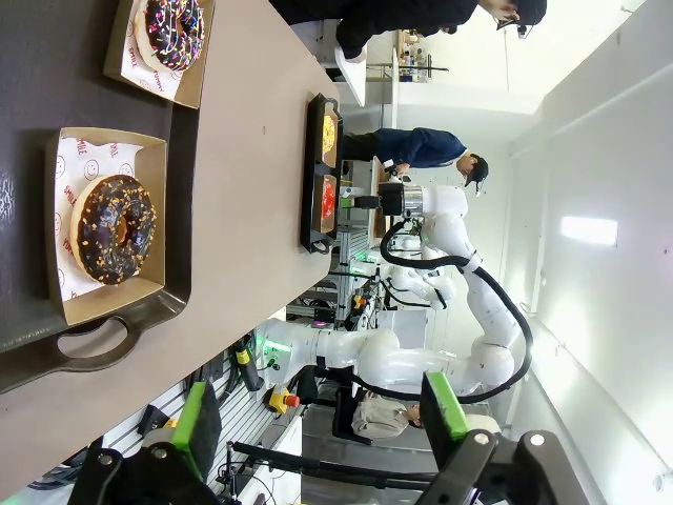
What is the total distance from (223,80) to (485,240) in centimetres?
462.5

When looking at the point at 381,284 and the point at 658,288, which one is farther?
the point at 381,284

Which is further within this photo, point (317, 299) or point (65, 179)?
point (317, 299)

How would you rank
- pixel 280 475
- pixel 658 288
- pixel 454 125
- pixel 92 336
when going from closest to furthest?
pixel 92 336, pixel 280 475, pixel 658 288, pixel 454 125

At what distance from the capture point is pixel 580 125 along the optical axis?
108.15 inches

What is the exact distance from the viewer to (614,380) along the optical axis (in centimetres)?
191.1

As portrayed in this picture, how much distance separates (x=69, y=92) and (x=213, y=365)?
67.9cm

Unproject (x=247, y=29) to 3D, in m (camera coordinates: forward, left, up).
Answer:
(0.527, 0.133, 0.370)

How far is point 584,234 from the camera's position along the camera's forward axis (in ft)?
8.83

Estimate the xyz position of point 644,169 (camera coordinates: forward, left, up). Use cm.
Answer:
(177.6, -198.6, 57.0)

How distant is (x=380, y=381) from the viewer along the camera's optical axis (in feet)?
3.29

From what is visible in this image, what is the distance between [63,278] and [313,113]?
28.49 inches

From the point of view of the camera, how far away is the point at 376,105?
4.19m

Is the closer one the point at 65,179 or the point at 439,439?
the point at 439,439

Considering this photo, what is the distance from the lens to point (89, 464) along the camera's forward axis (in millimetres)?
78

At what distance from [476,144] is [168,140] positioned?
472.7 centimetres

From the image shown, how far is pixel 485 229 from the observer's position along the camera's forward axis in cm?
456.8

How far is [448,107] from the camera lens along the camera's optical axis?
4.08 m

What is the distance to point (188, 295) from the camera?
1.374ft

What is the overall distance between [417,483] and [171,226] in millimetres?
830

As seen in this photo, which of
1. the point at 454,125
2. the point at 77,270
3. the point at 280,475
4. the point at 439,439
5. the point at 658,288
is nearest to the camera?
the point at 439,439

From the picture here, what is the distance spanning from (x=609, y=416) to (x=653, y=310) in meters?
0.77

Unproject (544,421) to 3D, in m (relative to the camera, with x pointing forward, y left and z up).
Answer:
(2.934, -1.988, -1.496)
